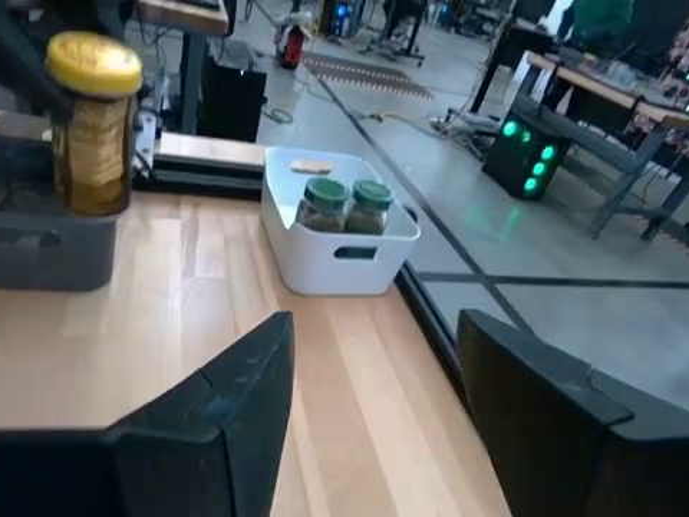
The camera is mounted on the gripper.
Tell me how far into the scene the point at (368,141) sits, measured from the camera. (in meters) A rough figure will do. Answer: Around 3.64 meters.
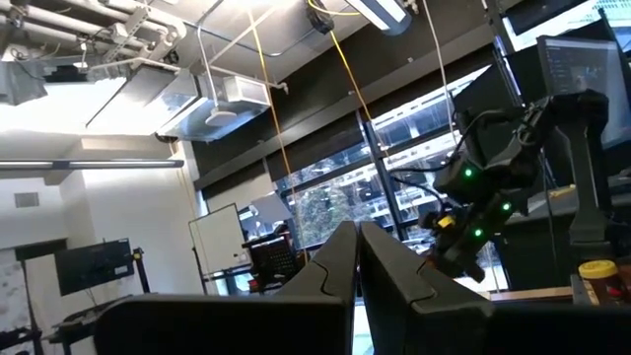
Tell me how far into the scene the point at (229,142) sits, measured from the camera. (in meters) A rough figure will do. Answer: Around 4.57 meters.
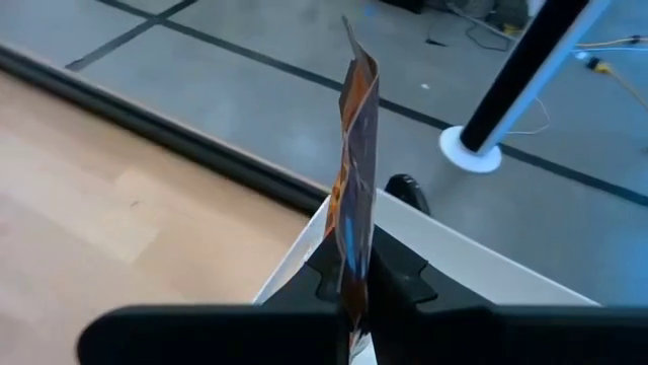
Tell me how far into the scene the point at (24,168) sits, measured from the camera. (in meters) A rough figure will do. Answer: Around 0.28 meters.
